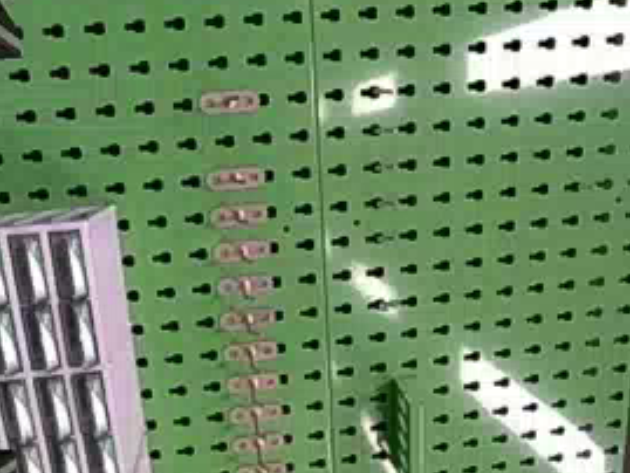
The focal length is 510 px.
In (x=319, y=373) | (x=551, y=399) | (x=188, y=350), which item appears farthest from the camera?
(x=551, y=399)

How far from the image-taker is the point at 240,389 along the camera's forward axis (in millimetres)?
727

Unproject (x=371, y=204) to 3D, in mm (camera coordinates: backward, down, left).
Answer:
(-735, -44, -78)

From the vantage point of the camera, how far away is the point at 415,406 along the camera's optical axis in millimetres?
716

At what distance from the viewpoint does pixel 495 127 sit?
73.2cm

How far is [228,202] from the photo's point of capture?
2.223 ft

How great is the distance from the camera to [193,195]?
0.666 metres

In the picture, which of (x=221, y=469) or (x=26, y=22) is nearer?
(x=26, y=22)

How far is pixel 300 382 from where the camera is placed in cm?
74.5

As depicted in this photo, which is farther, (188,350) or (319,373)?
(319,373)

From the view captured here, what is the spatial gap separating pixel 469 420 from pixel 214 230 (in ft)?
1.637

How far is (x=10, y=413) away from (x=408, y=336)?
1.791ft

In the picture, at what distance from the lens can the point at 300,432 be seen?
0.759 meters

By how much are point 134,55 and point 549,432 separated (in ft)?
2.765

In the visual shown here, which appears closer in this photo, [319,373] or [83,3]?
[83,3]

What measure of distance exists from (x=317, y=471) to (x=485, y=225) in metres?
0.451

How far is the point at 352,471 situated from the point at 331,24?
0.655 m

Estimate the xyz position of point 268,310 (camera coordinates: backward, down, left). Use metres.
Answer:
(-0.715, 0.105, 0.068)

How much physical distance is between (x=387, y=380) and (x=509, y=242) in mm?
271

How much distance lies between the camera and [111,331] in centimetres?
56.9

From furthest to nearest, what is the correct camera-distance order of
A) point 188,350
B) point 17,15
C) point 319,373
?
point 319,373 → point 188,350 → point 17,15

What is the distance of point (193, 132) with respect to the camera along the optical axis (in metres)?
0.651

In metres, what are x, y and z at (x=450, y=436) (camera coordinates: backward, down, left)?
(-0.810, 0.316, -0.212)
